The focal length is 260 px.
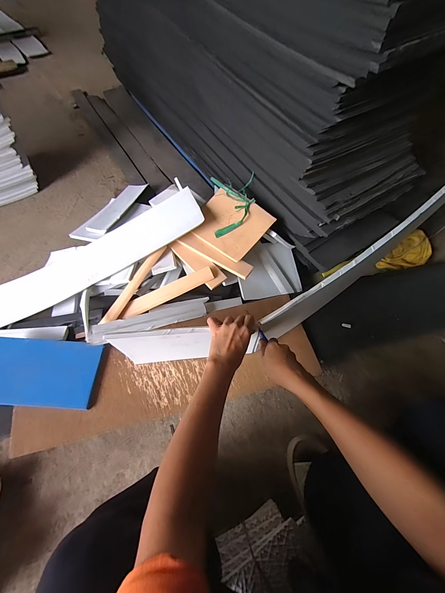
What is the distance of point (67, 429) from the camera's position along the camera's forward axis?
0.568 m

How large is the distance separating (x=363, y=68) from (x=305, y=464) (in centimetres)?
71.6

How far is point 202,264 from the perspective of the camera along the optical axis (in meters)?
0.717

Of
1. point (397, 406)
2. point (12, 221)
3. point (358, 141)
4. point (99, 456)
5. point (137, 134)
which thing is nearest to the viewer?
point (358, 141)

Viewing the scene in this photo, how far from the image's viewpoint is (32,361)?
62.3 centimetres

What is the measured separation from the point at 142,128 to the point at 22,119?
0.645 metres

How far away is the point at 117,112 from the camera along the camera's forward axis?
4.447 feet

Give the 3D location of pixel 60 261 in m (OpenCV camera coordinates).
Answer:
(-0.524, -0.112, 0.851)

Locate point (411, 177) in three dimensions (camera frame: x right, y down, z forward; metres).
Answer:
(0.457, -0.290, 0.638)

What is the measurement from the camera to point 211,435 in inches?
12.82

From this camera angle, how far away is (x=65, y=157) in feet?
3.889

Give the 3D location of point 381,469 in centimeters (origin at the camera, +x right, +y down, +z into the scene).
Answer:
(17.2, 18.7, 28.4)

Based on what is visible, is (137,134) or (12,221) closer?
(12,221)

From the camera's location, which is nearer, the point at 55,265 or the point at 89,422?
the point at 89,422

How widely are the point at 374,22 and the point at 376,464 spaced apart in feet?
1.843

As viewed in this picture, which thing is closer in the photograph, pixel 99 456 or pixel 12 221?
pixel 99 456

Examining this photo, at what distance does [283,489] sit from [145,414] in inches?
13.67

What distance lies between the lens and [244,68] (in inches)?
23.96

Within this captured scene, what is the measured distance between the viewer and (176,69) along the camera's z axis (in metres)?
0.895

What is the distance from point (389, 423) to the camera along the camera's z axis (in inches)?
26.37

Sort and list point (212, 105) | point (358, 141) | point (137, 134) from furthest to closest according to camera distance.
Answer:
point (137, 134) → point (212, 105) → point (358, 141)

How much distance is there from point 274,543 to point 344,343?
1.491 ft

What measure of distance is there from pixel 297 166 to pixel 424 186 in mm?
595
